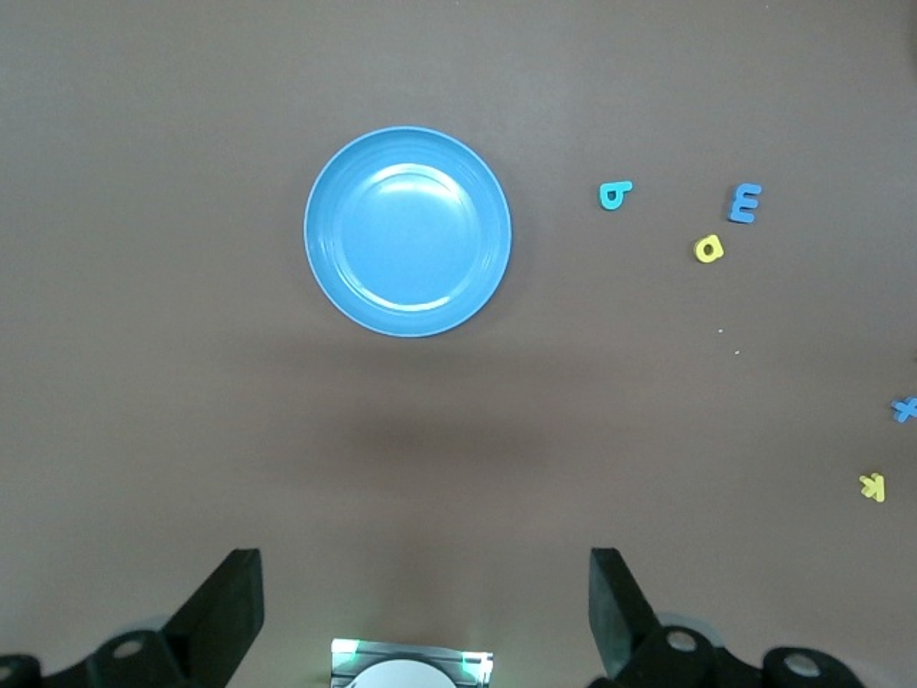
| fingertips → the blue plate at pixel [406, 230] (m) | 0.423 |
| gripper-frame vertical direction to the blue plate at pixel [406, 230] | up |
